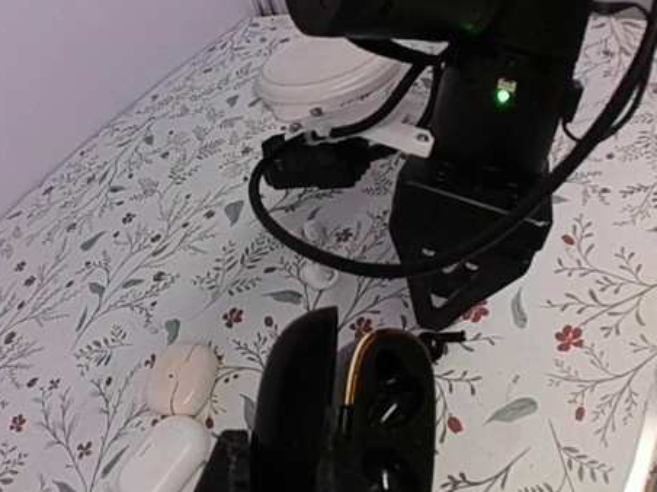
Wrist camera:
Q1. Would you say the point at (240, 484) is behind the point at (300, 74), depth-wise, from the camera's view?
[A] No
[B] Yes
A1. [A] No

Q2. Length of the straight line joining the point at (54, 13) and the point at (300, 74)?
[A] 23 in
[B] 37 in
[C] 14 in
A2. [C] 14 in

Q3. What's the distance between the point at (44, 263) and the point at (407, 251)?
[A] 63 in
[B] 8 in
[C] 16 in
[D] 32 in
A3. [C] 16 in

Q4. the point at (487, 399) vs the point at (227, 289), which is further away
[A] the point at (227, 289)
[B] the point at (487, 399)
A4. [A] the point at (227, 289)

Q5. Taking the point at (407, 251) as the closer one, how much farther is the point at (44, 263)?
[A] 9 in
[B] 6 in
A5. [A] 9 in

